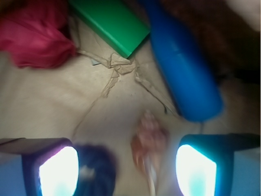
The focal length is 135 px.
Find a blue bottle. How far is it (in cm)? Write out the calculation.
Location: (183, 69)
Opposite edges: (159, 66), (198, 48)
Span in the image = sqrt((198 - 159)^2 + (66 - 48)^2) = 43 px
Physical span: about 3.3 cm
Distance from the camera = focal length * physical span / span in the image = 135 * 3.3 / 43 = 10.4 cm
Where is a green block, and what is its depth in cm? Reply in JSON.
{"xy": [109, 22], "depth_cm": 10.5}
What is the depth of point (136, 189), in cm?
13.0
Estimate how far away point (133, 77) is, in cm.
12.4
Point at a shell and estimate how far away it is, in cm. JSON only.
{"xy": [149, 140], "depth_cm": 12.0}
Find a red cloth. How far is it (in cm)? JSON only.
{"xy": [34, 34], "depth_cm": 8.3}
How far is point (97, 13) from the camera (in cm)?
10.3
